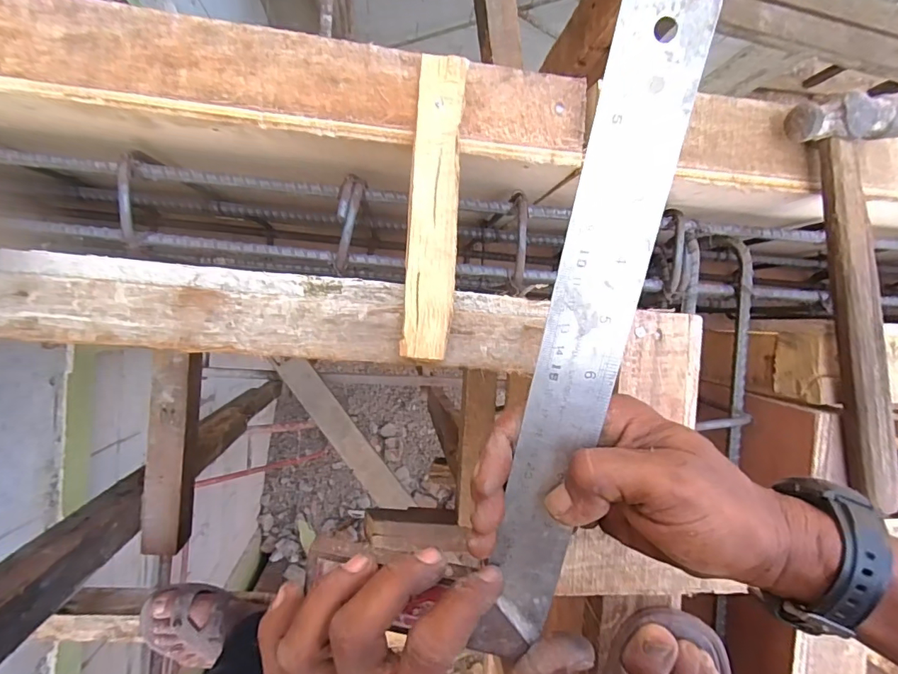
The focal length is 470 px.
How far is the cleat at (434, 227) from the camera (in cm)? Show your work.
Opposite edges: (443, 56), (424, 361)
True size ≈ 20.8 cm
Apparent size = √((443 - 424)² + (361 - 56)²) = 306 px
Distance from the camera = focal length × true size / apparent size = 470 × 20.8 / 306 = 31.9 cm
